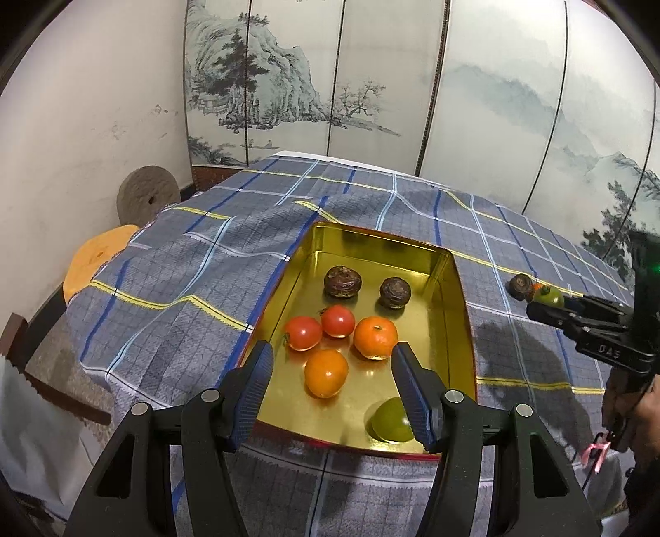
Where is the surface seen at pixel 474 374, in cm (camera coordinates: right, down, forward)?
(11.2, 7.5, 16.5)

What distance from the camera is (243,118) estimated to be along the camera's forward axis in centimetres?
115.0

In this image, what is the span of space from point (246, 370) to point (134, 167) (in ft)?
5.47

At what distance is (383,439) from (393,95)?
107.5 cm

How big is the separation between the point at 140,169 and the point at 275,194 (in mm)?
1247

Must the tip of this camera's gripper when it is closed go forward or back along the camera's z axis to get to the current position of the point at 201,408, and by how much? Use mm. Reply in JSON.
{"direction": "back", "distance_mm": 66}

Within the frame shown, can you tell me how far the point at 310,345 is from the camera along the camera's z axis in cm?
21.3

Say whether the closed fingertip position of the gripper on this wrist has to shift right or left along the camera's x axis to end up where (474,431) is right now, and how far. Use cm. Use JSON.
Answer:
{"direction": "right", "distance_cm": 4.2}

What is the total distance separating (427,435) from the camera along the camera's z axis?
0.06 meters

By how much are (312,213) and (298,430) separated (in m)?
0.29

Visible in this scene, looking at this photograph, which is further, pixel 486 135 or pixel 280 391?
pixel 486 135

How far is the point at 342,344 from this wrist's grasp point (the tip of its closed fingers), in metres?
0.11

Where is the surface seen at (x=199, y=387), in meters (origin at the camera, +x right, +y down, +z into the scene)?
(-0.112, 0.092, 0.181)

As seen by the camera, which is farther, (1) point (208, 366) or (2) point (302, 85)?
(2) point (302, 85)

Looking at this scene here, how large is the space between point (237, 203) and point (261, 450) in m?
0.39

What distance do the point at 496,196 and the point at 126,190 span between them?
183.3cm

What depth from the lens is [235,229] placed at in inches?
12.36

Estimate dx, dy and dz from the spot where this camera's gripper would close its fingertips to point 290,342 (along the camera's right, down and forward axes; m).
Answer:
(-0.034, 0.019, 0.081)

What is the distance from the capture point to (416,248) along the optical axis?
29.7cm

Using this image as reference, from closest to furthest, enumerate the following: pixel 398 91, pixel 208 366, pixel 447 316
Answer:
pixel 208 366 < pixel 447 316 < pixel 398 91

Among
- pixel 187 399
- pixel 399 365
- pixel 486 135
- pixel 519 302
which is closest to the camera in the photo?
pixel 399 365

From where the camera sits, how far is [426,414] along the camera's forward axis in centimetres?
6.8

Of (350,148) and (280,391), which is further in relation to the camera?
(350,148)

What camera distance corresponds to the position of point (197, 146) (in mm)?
1344

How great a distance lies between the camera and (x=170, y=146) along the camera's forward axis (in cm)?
125.4

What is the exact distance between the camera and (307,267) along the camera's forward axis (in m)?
0.31

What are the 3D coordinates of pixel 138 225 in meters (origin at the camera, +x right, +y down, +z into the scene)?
(-1.131, -0.316, 1.154)
